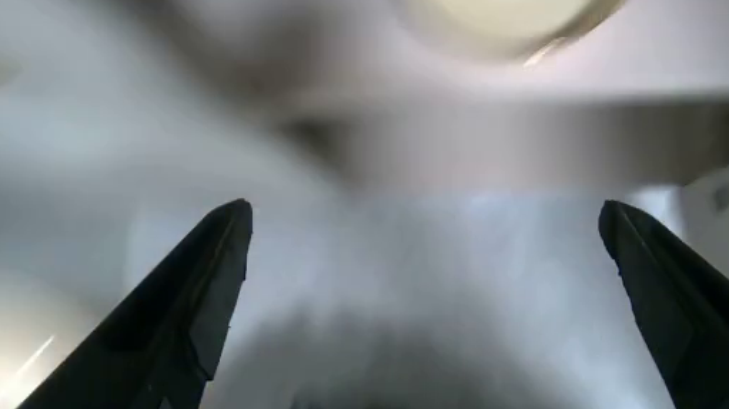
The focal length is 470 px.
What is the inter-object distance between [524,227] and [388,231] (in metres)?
0.203

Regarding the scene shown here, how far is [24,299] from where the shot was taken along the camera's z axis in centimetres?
64.2

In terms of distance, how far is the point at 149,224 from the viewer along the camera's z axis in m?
0.841

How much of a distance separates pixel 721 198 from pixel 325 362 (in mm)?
552

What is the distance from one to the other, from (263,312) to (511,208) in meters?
0.420

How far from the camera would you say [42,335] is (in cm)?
66.3

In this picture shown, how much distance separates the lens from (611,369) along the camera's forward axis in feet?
1.999

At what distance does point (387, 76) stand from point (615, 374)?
545 millimetres

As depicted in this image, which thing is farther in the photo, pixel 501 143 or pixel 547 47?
pixel 501 143

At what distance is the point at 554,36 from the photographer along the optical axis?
0.925ft

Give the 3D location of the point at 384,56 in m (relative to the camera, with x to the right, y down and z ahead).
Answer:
(0.013, -0.093, 0.302)

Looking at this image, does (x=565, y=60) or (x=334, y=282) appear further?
(x=334, y=282)

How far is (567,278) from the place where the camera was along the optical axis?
64.8 cm

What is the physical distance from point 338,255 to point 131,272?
37.0 centimetres

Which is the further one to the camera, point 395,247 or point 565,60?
point 395,247

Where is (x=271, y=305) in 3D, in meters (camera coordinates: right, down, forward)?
(-0.146, 0.163, 0.756)

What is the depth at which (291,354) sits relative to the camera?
2.406 feet

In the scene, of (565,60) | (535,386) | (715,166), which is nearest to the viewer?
(565,60)

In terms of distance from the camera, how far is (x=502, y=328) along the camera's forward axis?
658 millimetres

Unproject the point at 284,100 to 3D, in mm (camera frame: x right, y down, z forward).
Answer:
(-53, -69, 323)

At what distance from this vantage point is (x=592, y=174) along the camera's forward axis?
51.5 centimetres

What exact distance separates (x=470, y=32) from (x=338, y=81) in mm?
88

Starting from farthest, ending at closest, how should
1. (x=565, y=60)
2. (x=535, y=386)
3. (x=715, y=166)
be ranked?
(x=535, y=386) > (x=715, y=166) > (x=565, y=60)
